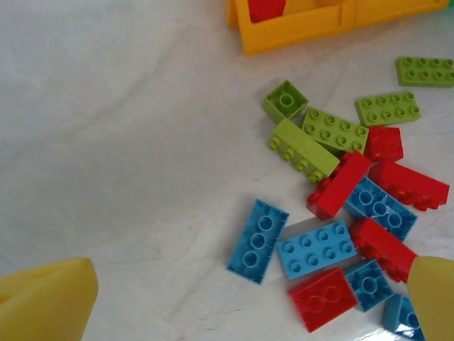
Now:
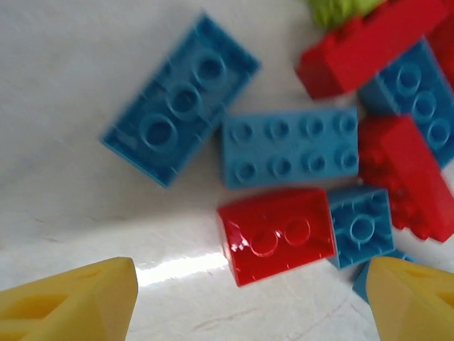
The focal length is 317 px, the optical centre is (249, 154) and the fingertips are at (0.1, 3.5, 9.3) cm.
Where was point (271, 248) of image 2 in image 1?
[321, 307]
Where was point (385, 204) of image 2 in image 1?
[378, 268]
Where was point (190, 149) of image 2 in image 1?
[267, 263]
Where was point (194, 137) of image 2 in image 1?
[266, 256]
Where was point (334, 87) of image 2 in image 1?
[326, 214]
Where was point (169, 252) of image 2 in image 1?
[270, 323]
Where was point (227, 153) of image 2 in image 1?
[284, 260]
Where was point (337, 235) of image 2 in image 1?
[356, 292]
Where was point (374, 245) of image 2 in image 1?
[380, 294]
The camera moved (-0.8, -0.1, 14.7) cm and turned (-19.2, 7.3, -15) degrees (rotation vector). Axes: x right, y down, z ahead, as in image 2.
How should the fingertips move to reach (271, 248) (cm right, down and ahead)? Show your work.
In image 1: (321, 307)
Lens distortion: too large to triangulate
Estimated depth ≈ 13.8 cm
Right of the camera = (x − centre x) × depth ÷ focal length = (271 − 249) × 13.8 ÷ 317 = 1.0 cm
Down from the camera = (y − centre y) × depth ÷ focal length = (248 − 154) × 13.8 ÷ 317 = 4.1 cm
From the fingertips = (right, down, depth) − fingertips = (1.0, 4.1, 13.8) − (0.1, 3.5, 9.3) = (0.9, 0.6, 4.5) cm
Between the fingers? no
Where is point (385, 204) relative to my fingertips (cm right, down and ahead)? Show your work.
In image 1: (378, 268)
Lens distortion: small
Corrected for the turn = (378, 268) rotated by (19.2, -7.3, 15) degrees = (309, 177)
Disparity in x = 309 − 385 = -76 px
Pixels from centre = 309 − 249 = 60 px
Depth = (focal length × move right − pixels from centre × move ahead) ÷ disparity = (317 × (-0.8) − 60 × 14.7) ÷ (-76) = (-253.6 − 882) ÷ (-76) = -1135.6 ÷ (-76) = 14.9 cm
Right of the camera = (x − centre x) × depth ÷ focal length = (385 − 249) × 14.9 ÷ 317 = 6.4 cm
Down from the camera = (y − centre y) × depth ÷ focal length = (204 − 154) × 14.9 ÷ 317 = 2.4 cm
From the fingertips = (right, down, depth) − fingertips = (6.4, 2.4, 14.9) − (0.1, 3.5, 9.3) = (6.3, -1.1, 5.6) cm
Between the fingers? no
